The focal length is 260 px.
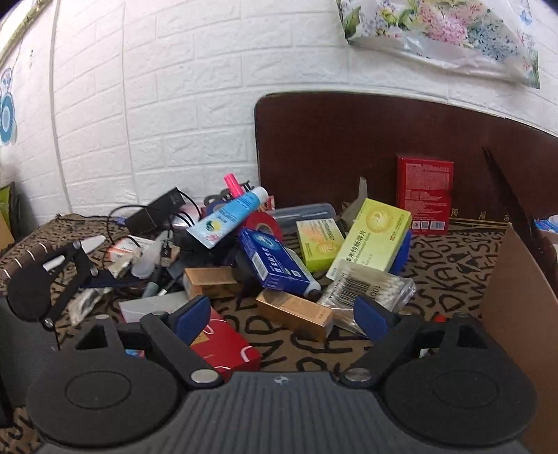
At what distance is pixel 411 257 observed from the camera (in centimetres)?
30.5

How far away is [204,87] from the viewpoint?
0.363 m

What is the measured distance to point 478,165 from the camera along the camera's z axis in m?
0.322

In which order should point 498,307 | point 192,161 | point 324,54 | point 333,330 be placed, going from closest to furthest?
1. point 498,307
2. point 333,330
3. point 324,54
4. point 192,161

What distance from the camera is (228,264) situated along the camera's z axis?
0.295 m

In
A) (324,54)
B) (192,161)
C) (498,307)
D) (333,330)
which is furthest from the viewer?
(192,161)

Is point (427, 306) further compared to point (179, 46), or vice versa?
point (179, 46)

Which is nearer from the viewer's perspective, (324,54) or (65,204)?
(324,54)

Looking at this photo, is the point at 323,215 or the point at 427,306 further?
the point at 323,215

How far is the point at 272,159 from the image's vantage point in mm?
393

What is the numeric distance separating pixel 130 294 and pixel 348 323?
0.243m

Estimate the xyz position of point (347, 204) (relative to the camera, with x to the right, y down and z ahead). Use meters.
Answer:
(0.102, -0.054, 0.398)

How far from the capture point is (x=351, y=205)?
367mm

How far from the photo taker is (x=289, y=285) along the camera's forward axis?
0.234 meters

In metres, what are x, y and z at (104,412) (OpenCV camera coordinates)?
(-0.037, 0.036, 0.035)

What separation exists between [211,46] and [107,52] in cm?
24.9

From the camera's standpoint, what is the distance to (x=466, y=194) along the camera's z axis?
0.349m

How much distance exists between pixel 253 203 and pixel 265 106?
16.1 centimetres

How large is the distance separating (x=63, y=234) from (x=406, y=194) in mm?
677

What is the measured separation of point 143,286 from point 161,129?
0.296 meters

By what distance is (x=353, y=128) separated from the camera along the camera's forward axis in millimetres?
347

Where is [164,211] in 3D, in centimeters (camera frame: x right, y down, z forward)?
(-19.4, -4.4, 39.7)

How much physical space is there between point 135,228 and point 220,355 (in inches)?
12.41
